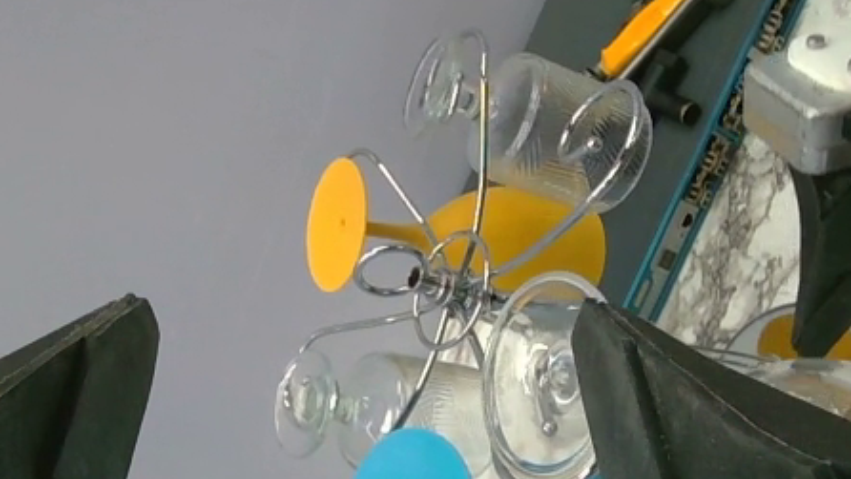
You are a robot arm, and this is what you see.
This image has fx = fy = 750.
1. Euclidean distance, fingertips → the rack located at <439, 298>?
Estimated at 191mm.
